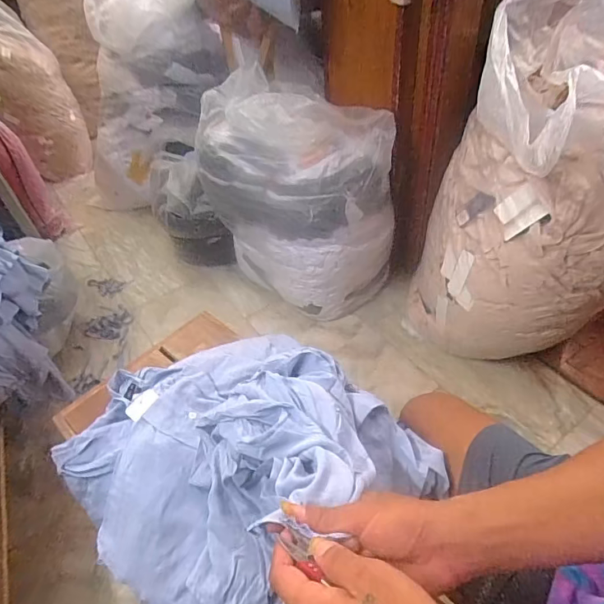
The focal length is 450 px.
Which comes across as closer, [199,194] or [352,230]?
[352,230]

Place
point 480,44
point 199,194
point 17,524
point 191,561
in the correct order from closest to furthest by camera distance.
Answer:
1. point 191,561
2. point 17,524
3. point 480,44
4. point 199,194

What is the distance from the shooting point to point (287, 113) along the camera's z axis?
1142 mm

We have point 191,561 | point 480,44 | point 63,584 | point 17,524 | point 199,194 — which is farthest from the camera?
point 199,194

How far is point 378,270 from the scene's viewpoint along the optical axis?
56.94 inches

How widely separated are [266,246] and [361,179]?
0.37 metres

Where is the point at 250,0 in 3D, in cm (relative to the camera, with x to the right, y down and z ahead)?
(-13.1, -77.4, 115.3)

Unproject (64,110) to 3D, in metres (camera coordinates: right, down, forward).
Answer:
(-1.118, -0.900, 2.125)

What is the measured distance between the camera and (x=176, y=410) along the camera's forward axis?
1.993ft

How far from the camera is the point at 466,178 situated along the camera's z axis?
1.13 metres

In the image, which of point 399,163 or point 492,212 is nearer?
point 492,212

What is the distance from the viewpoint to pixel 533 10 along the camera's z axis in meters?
0.93

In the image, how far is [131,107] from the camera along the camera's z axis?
175.4 cm

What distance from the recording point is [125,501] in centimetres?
55.9

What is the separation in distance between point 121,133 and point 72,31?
0.74 m

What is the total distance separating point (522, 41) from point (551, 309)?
583 mm

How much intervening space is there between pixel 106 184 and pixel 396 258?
1.36 metres

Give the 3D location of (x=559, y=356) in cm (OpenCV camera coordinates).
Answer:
(73.5, 15.7, 126.8)

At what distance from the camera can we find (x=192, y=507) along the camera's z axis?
544 mm

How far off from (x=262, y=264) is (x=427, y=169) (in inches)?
23.15

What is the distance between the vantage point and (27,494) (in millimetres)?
1105

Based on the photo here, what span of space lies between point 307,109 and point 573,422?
3.424 feet

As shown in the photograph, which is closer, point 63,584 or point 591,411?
point 63,584
